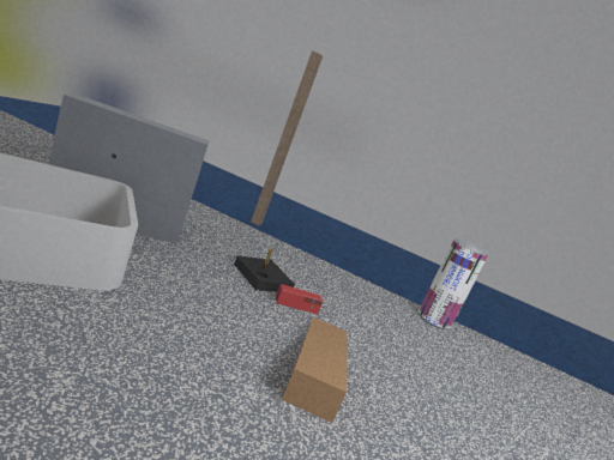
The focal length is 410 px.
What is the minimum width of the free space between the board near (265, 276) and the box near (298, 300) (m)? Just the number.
0.015
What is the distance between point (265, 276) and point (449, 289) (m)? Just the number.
0.273
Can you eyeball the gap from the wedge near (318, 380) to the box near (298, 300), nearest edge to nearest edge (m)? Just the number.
0.009
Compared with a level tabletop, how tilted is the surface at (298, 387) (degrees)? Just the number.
90
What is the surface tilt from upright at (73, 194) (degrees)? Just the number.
0
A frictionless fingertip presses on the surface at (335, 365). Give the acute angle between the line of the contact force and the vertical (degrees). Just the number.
10
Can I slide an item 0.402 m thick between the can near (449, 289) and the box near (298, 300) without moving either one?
no
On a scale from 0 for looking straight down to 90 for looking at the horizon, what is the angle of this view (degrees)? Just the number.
76
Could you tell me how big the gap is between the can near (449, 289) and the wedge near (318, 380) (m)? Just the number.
0.183
